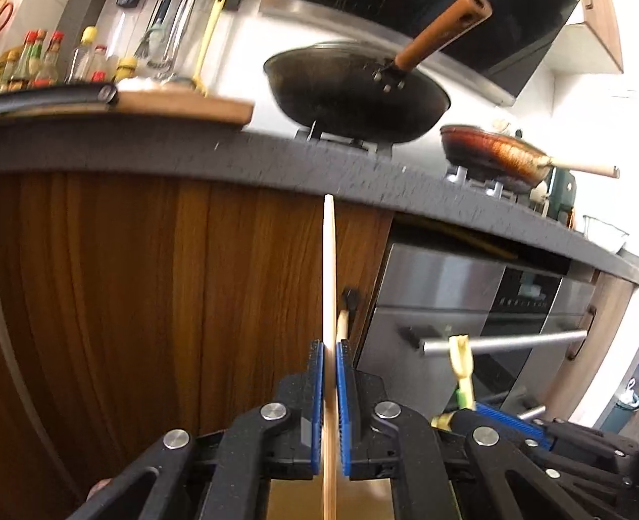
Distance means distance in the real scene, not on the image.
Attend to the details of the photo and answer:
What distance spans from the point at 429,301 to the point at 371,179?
0.605 ft

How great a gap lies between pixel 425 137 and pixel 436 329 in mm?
689

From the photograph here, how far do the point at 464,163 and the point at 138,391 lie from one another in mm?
797

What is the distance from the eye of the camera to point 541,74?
0.911 m

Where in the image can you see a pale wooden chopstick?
(329, 272)

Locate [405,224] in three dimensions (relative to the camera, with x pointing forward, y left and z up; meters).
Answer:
(0.373, -0.106, 0.044)

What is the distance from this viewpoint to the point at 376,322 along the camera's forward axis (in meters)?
0.358

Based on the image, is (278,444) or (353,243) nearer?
(278,444)

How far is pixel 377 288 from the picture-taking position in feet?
1.139

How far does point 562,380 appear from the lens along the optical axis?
2.000 ft

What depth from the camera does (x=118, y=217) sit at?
24.6 centimetres

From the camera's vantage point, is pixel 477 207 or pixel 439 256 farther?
pixel 439 256

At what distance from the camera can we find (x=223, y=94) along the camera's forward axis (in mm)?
713

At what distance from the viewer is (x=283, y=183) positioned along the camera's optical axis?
0.253 metres

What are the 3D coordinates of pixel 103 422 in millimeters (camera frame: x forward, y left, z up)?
(305, 299, -216)

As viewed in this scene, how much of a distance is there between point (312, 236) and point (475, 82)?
0.913 metres

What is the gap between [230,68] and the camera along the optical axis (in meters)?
0.692

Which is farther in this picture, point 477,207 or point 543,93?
point 543,93
